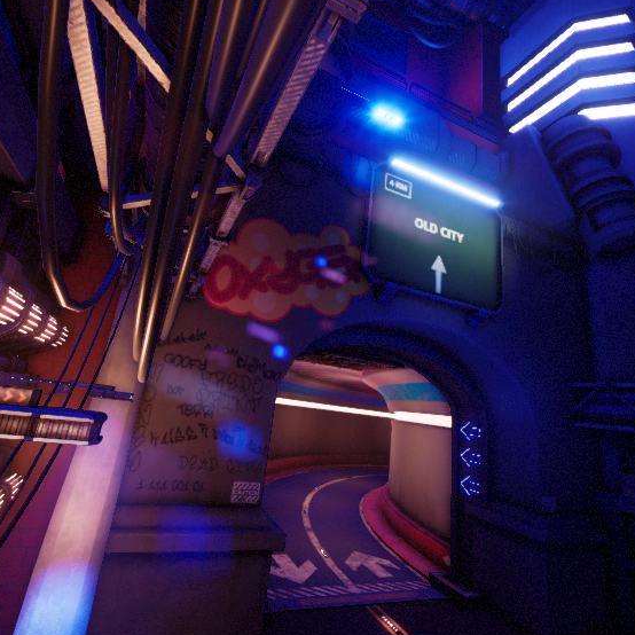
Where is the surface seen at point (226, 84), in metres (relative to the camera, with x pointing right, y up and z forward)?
(-0.51, 1.30, 1.97)

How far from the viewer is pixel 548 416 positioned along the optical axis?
18.7 m

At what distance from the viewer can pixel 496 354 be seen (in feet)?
58.9

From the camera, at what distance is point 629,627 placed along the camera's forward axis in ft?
55.6

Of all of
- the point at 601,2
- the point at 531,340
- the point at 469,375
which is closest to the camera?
the point at 531,340

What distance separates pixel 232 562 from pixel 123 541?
3228 mm

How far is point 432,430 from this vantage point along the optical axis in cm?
2543

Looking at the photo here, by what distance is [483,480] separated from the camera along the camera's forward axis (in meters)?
20.0

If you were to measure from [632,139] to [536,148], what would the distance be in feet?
20.8

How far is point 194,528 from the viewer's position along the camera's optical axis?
35.8ft

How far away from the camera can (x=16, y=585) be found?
10900 millimetres

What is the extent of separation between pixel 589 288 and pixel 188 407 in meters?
22.5

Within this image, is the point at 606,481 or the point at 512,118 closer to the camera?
the point at 606,481

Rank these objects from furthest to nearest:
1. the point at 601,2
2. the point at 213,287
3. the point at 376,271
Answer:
the point at 601,2 > the point at 376,271 > the point at 213,287

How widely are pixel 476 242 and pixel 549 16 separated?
23.9m

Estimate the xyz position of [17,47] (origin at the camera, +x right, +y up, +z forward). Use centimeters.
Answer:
(-648, 584, 740)

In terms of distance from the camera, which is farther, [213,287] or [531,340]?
[531,340]

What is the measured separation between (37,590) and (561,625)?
1940 cm

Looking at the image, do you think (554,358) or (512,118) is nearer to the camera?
(554,358)

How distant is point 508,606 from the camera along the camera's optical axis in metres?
17.5

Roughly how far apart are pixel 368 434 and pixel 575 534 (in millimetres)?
46311

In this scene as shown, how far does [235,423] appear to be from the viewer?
12314mm

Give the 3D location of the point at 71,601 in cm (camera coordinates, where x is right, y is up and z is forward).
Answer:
(-462, -530, 696)
